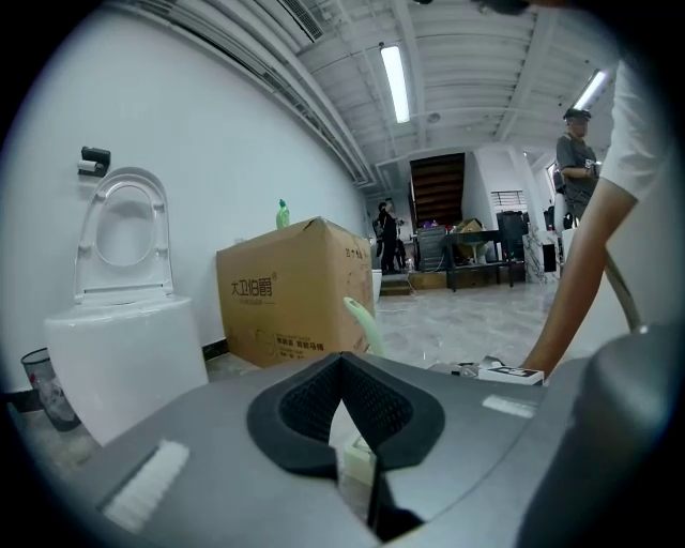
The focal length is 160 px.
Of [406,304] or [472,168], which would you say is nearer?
[406,304]

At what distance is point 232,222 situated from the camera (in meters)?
0.95

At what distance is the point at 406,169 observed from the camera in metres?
3.09

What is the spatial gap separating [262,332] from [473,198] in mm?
4203

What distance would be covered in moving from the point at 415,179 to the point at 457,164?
1.01 metres

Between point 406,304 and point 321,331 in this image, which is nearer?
point 321,331

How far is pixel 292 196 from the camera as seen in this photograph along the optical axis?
1530mm

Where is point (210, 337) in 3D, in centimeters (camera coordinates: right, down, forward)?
(-77.9, 37.9, 76.3)

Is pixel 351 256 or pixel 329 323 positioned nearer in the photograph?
pixel 329 323

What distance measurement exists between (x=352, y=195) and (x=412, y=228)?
213.4cm

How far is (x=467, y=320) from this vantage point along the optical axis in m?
1.01

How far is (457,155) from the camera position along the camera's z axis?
252.3cm

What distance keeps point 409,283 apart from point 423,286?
1.043ft

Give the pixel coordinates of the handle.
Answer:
(363,320)

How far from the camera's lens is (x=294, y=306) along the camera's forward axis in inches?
22.77

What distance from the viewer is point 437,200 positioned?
11.646 ft

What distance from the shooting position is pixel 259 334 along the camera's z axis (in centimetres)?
67.4

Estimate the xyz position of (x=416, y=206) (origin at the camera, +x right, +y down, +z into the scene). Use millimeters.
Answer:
(1946, -1771, 3833)
